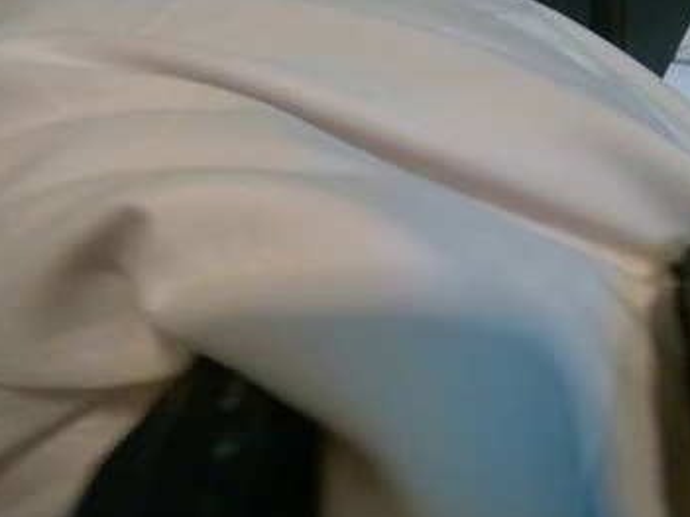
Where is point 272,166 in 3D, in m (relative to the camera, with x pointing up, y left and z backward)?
(0.010, 0.008, -0.086)

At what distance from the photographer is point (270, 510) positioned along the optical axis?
6.6cm

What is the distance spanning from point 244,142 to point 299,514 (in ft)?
0.136

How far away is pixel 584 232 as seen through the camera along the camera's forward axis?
10.2cm

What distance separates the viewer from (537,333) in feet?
0.253

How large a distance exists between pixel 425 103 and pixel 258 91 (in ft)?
0.073

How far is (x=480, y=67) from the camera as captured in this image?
0.116m

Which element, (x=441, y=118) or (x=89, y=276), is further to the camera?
(x=441, y=118)

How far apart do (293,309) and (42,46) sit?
7.3 cm

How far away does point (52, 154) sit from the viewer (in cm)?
9.8

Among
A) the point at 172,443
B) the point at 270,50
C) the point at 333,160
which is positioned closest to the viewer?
the point at 172,443

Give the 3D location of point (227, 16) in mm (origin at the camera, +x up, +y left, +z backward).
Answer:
(37, 18, -123)

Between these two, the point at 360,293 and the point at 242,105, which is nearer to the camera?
the point at 360,293

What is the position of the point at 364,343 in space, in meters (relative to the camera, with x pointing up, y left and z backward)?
(-0.007, -0.002, -0.067)

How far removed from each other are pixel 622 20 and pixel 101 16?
37.1cm

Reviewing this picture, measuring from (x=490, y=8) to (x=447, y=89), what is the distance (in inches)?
1.99

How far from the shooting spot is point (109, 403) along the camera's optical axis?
8.6 cm

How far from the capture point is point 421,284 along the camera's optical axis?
70 millimetres

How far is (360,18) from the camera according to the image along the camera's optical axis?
0.408ft

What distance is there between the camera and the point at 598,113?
0.111 meters

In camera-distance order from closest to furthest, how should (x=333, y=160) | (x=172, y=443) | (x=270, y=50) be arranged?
(x=172, y=443)
(x=333, y=160)
(x=270, y=50)

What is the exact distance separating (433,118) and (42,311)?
0.171ft

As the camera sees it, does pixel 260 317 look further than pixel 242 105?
No
